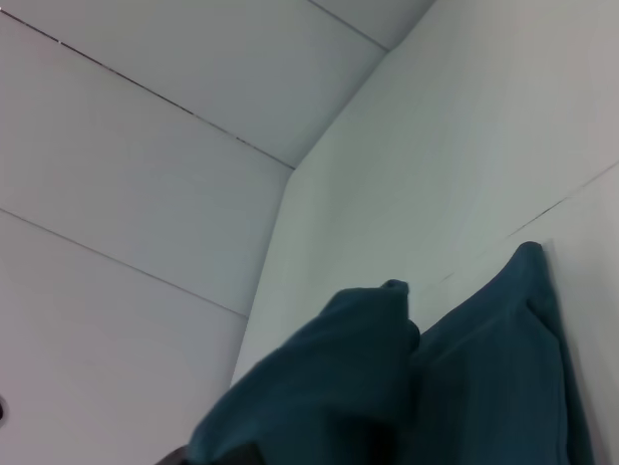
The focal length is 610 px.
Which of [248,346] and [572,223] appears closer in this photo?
[572,223]

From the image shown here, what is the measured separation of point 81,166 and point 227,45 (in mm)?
351

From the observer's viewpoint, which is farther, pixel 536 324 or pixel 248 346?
pixel 248 346

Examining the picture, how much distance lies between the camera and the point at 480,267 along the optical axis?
0.505 meters

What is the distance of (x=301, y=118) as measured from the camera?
4.154 ft

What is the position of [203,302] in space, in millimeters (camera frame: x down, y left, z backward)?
(129, 195, -1119)

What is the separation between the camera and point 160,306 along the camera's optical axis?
3.525ft

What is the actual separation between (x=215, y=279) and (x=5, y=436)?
0.430m

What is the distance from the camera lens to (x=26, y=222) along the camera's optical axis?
40.67 inches

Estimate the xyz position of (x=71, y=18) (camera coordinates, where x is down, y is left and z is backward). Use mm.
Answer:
(-403, 447, -1164)

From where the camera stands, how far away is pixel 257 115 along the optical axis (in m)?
1.280

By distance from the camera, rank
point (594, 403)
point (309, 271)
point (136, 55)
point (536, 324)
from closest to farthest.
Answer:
point (594, 403) < point (536, 324) < point (309, 271) < point (136, 55)

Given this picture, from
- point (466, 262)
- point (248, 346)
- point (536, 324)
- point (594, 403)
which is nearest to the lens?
point (594, 403)

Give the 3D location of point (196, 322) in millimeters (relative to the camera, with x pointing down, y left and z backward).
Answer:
(162, 203, -1092)

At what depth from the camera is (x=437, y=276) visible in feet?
1.851

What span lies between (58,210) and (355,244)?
0.568 meters

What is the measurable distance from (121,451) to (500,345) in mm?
699

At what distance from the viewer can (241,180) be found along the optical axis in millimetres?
1300

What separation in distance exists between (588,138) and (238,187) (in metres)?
0.905

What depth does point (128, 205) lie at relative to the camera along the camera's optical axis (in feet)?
3.735

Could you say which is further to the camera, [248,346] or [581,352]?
[248,346]

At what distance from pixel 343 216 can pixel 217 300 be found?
355mm

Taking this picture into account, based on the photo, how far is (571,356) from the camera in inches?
14.59
